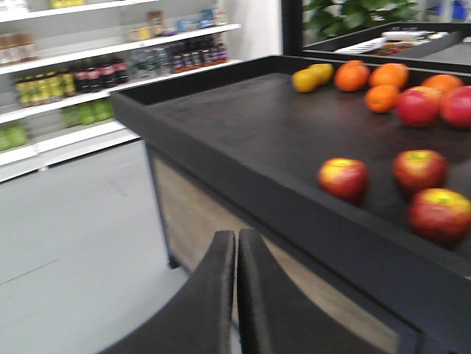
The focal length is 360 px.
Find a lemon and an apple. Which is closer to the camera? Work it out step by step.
Lemon: at (305, 80), depth ≈ 104.1 cm
Apple: at (344, 177), depth ≈ 58.6 cm
Depths: 58.6 < 104.1
Closer: apple
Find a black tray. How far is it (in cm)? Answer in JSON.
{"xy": [238, 119], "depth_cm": 96.2}
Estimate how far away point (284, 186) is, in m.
0.549
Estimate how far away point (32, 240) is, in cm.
173.7
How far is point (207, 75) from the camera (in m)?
1.143
